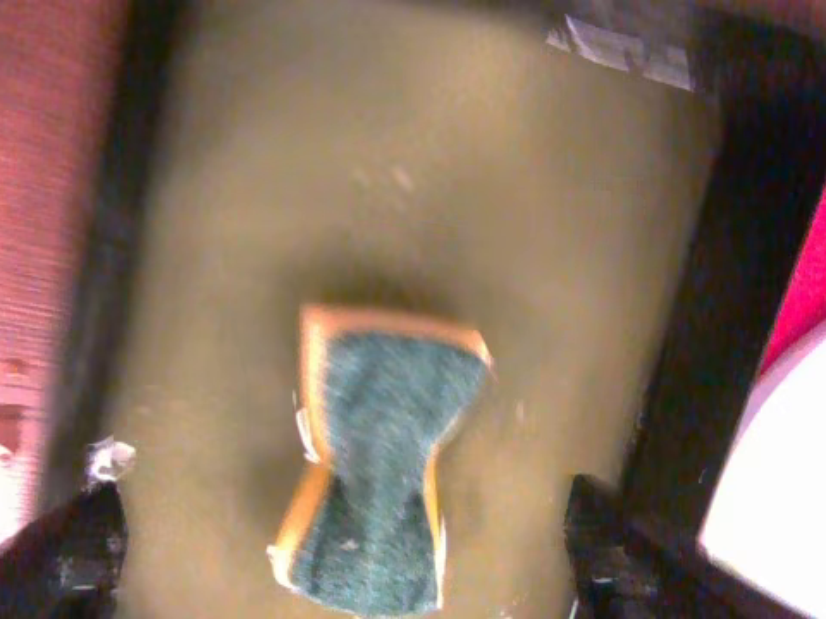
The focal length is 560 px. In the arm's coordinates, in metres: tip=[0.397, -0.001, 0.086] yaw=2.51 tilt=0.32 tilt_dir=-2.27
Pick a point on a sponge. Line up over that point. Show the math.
Sponge: pixel (394, 367)
Where the gripper would land: (341, 393)
Offset right in the image: about 0.016 m
Offset up in the image: about 0.009 m
Image right, in the arm's axes = (cos(yaw), sin(yaw)) = (cos(2.51), sin(2.51)) = (-0.807, 0.590)
Image up, in the arm's axes = (-sin(yaw), cos(yaw)) = (-0.590, -0.807)
Move = offset right * image right + offset up * image up = 0.016 * (-0.807, 0.590) + 0.009 * (-0.590, -0.807) = (-0.018, 0.002) m
Goal = tip + move = (0.397, -0.001) + (-0.018, 0.002) = (0.379, 0.001) m
Distance to move = sqrt((-0.018)^2 + 0.002^2) = 0.018 m
Lined up to begin with (within 0.02 m)? 0.018 < 0.02, so yes
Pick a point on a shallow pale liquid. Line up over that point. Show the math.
Shallow pale liquid: pixel (413, 164)
Where the gripper would land: (341, 393)
Offset right in the image: about 0.023 m
Offset up in the image: about 0.070 m
Image right, in the arm's axes = (cos(yaw), sin(yaw)) = (cos(2.51), sin(2.51)) = (-0.807, 0.590)
Image up, in the arm's axes = (-sin(yaw), cos(yaw)) = (-0.590, -0.807)
Move = offset right * image right + offset up * image up = 0.023 * (-0.807, 0.590) + 0.070 * (-0.590, -0.807) = (-0.060, -0.043) m
Goal = tip + move = (0.397, -0.001) + (-0.060, -0.043) = (0.337, -0.044) m
Distance to move = sqrt((-0.060)^2 + (-0.043)^2) = 0.074 m
Lined up to begin with (within 0.02 m)? 0.074 >= 0.02, so no
